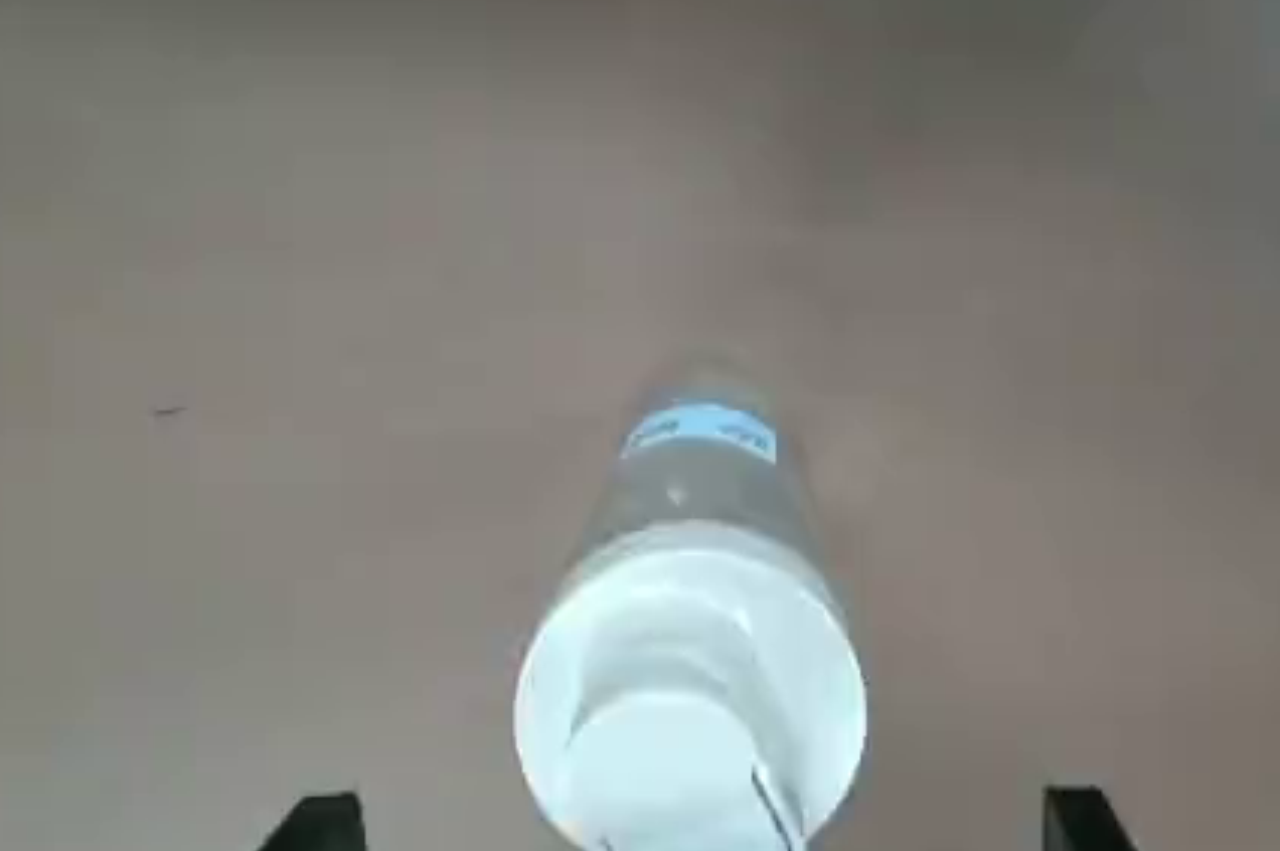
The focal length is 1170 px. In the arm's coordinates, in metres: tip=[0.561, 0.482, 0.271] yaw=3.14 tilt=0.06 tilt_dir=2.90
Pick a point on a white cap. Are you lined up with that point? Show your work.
White cap: pixel (692, 680)
Where the gripper would land: (715, 771)
Error right in the image: about -0.003 m
Error up in the image: about 0.012 m
Image right, in the arm's axes = (cos(yaw), sin(yaw)) = (cos(3.14), sin(3.14)) = (-1.000, 0.002)
Image up, in the arm's axes = (-sin(yaw), cos(yaw)) = (-0.002, -1.000)
Move = error right * image right + error up * image up = -0.003 * (-1.000, 0.002) + 0.012 * (-0.002, -1.000) = (0.003, -0.012) m
Goal = tip + move = (0.561, 0.482) + (0.003, -0.012) = (0.564, 0.470) m
Distance to move = sqrt(0.003^2 + (-0.012)^2) = 0.012 m
Lined up (within 0.02 m)? 0.012 < 0.02, so yes
